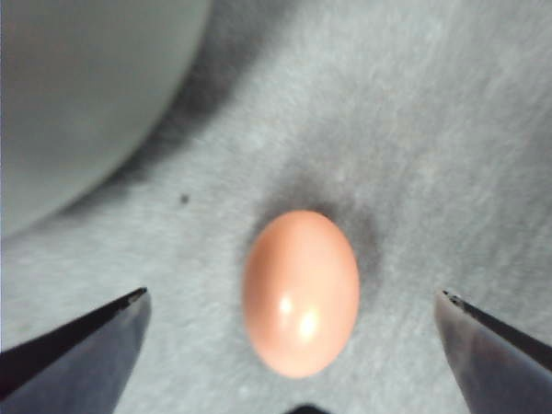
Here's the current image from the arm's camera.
claw alignment to the egg	0.000 m to the right, 0.004 m up
the egg forward separation from the gripper tips along the gripper's axis	0.007 m
